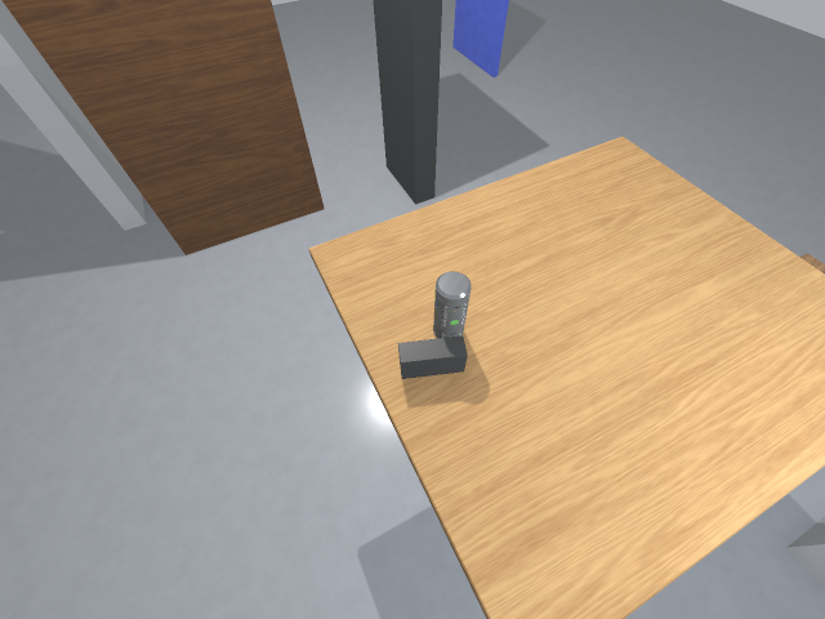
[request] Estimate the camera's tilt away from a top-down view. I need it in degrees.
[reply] 35
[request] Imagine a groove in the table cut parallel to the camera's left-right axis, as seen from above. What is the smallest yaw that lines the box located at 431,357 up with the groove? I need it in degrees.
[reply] 7
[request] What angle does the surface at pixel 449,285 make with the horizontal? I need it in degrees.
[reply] 1
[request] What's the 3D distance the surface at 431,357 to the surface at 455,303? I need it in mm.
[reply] 91
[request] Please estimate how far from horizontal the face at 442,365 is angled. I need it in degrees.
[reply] 90
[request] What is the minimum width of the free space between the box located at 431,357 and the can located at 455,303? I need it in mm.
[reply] 20
